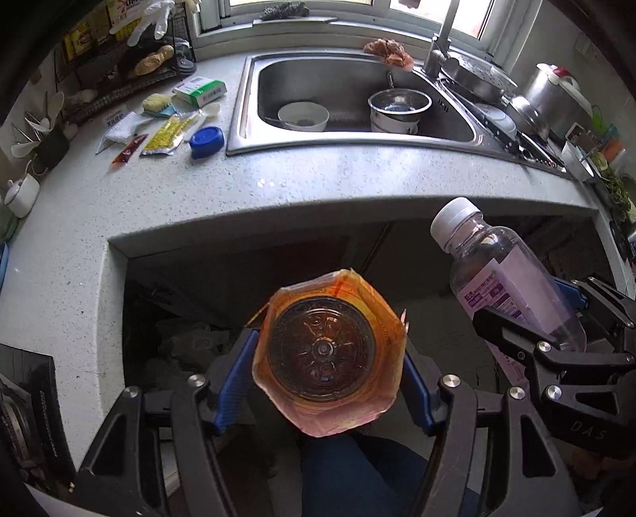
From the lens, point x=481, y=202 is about 27 cm away.
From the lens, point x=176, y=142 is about 25 cm away.
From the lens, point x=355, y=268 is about 48 cm away.
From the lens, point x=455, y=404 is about 6 cm away.
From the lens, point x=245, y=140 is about 25 cm away.
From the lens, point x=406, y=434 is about 78 cm away.
